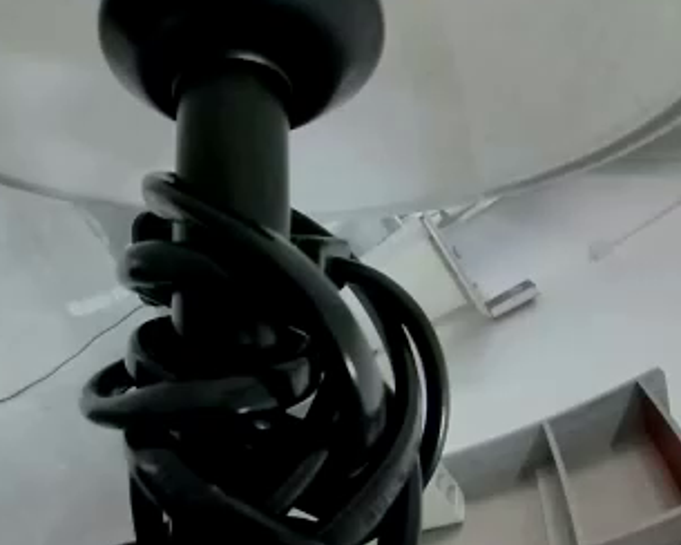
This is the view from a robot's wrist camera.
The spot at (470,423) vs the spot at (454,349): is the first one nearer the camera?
yes
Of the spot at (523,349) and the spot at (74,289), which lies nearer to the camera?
the spot at (74,289)
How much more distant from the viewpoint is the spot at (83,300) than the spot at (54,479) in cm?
32.8 centimetres
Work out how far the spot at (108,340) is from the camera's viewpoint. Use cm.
90.5 centimetres
